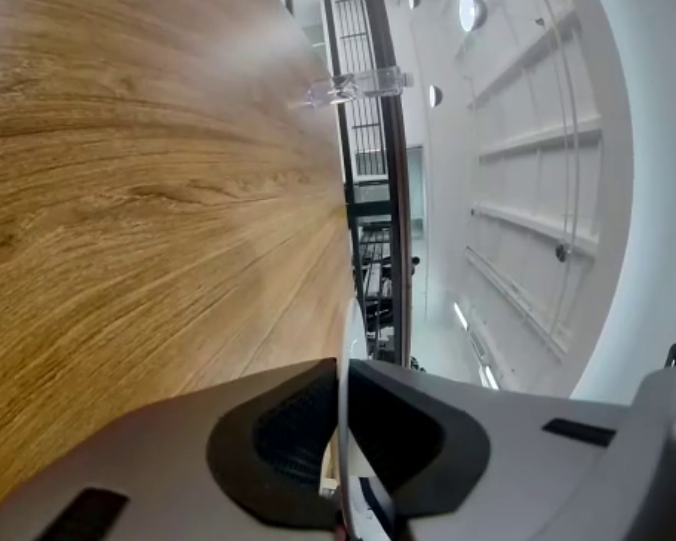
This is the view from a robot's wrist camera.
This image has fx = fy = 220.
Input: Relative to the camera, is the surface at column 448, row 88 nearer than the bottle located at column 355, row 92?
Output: no
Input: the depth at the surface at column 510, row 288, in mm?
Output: Looks like 3680 mm.
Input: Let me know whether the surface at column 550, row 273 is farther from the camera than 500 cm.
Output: no
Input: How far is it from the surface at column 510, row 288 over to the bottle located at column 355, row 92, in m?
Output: Roughly 4.727 m.
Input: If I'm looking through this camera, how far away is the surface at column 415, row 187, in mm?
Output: 5547 mm.
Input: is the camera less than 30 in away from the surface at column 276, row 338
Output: yes
